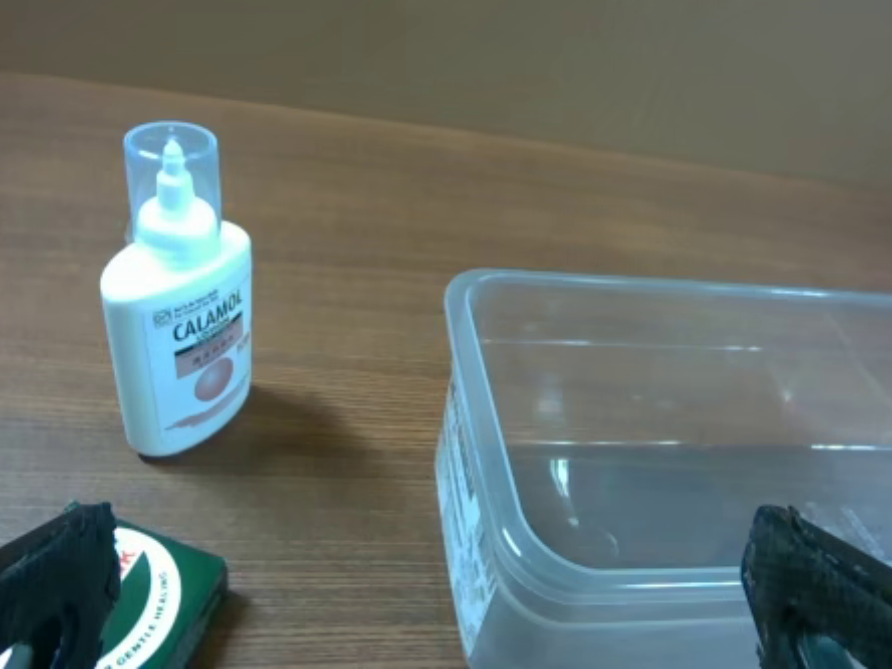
The photo places the white Calamol bottle at a depth of 229 millimetres.
From where the picture was taken, the box at (667,404) is about 300 millimetres away.
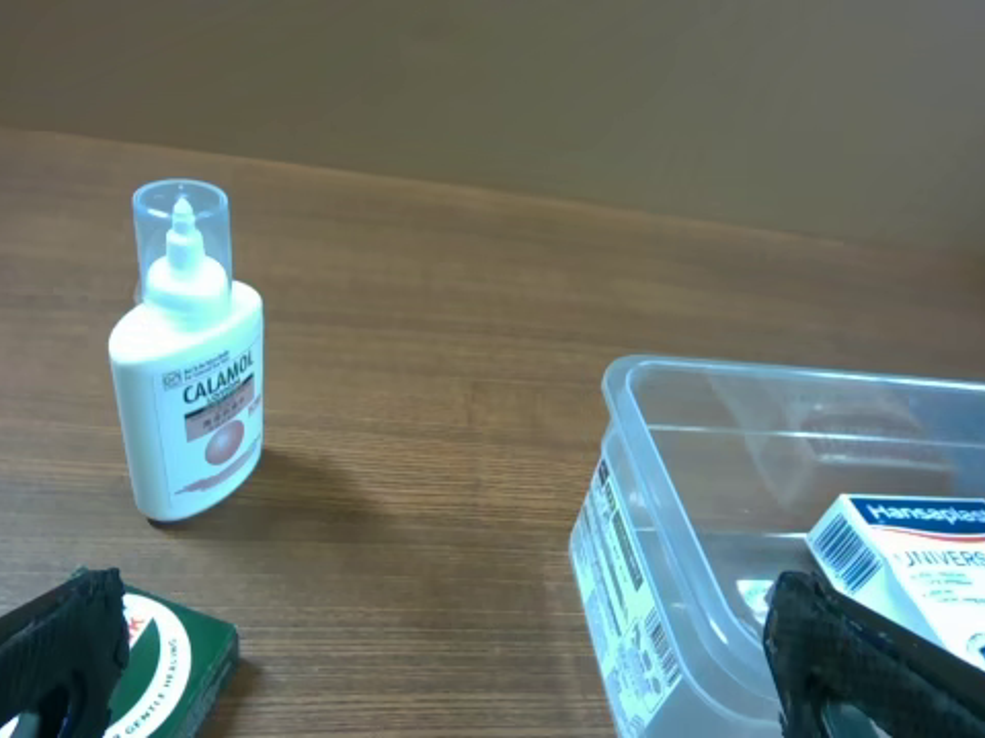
The photo places the container at (743,441) at a depth of 289 millimetres.
From where the picture was taken, the white Calamol bottle is about 229 millimetres away.
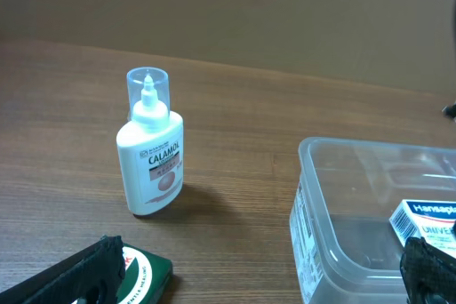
The photo places the white Calamol bottle at a depth of 229 millimetres.
From where the picture was taken, the container at (362,175) is about 280 millimetres away.
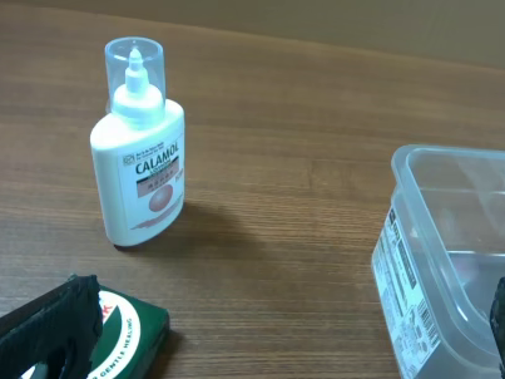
The photo places the container at (475,198) at a depth of 289 millimetres.
From where the picture was taken, the white Calamol bottle is about 229 millimetres away.
